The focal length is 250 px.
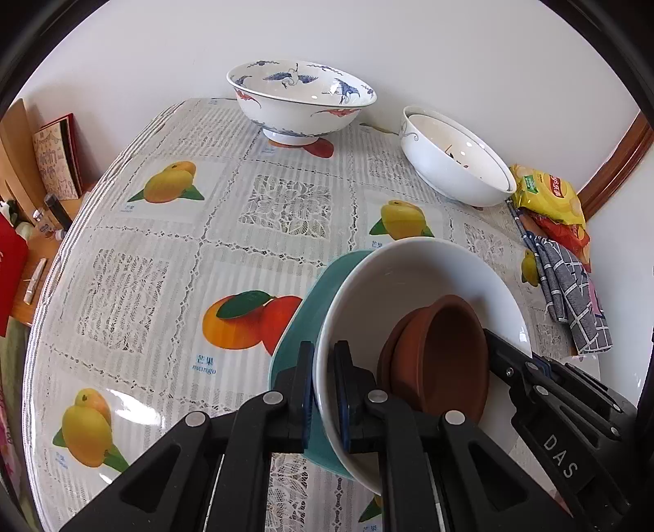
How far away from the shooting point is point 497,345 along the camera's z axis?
0.373 ft

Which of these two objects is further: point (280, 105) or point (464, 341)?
point (280, 105)

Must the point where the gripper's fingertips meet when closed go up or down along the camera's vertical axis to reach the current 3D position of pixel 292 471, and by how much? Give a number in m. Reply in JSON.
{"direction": "down", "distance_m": 0.088}

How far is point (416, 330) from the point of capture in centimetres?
9.3

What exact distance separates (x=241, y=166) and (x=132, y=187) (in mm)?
125

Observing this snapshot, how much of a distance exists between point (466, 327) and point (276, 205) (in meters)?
0.19

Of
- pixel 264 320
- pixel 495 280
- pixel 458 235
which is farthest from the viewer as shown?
pixel 458 235

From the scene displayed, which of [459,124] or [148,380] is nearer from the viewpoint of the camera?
[148,380]

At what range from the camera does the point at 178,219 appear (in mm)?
192

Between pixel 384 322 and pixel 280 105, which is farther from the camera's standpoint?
pixel 280 105

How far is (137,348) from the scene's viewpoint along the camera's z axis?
0.459 ft

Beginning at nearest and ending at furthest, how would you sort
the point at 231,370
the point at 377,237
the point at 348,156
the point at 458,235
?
the point at 231,370 < the point at 377,237 < the point at 458,235 < the point at 348,156

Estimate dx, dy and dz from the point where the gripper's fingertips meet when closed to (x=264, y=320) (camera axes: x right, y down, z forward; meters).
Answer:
(-0.041, -0.009, 0.044)

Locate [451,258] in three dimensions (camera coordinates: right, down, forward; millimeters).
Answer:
(69, -15, 123)

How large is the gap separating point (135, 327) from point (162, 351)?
31mm

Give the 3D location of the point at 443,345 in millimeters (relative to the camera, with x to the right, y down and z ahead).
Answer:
(64, 32, 120)

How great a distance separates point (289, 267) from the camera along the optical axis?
0.20 metres

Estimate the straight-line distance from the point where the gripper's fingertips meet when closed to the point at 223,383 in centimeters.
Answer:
7.5

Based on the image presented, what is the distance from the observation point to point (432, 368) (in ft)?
0.38

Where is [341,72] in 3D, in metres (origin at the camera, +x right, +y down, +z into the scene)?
(0.026, -0.303, 0.264)

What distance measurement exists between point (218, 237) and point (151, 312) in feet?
0.27

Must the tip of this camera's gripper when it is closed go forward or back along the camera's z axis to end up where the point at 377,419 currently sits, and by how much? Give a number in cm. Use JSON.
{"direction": "back", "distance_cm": 5.9}

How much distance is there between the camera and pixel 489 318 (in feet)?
0.41

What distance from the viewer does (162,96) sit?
28.3 centimetres

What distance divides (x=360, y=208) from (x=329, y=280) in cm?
12.7

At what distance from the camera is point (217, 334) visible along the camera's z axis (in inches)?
6.37

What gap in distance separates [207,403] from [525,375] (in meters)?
0.19
